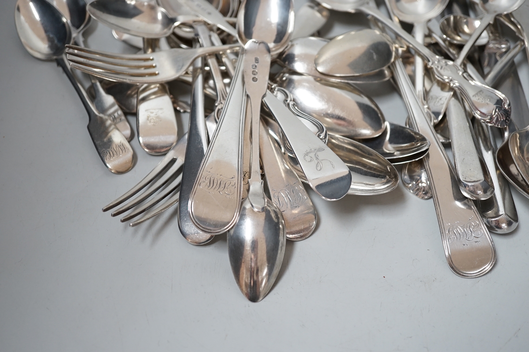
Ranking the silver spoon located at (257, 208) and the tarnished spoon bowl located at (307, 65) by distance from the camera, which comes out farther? The tarnished spoon bowl.
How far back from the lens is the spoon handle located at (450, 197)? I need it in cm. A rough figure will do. Around 27 cm.
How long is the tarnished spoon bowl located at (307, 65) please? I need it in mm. Around 65 mm.
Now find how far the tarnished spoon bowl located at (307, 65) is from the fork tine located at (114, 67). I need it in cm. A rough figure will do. Around 11 cm.
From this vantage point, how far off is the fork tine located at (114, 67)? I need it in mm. Around 298 mm.
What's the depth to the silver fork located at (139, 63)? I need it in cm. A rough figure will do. Around 30 cm.
